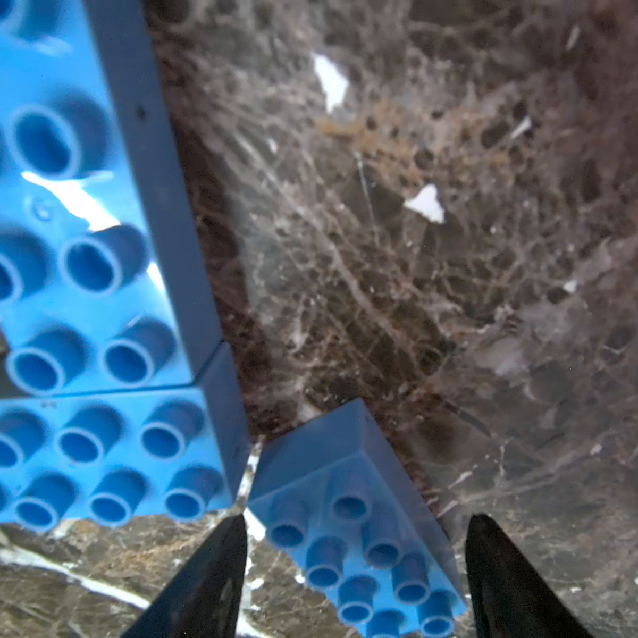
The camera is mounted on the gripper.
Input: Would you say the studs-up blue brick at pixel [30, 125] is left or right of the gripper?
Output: left
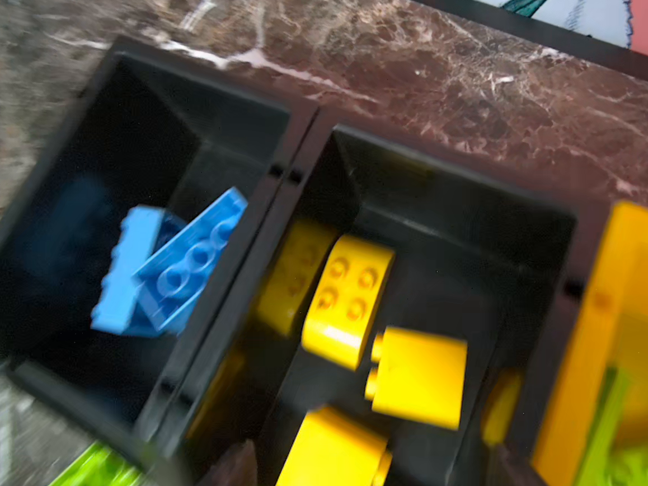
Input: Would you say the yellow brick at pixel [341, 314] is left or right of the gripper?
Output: left
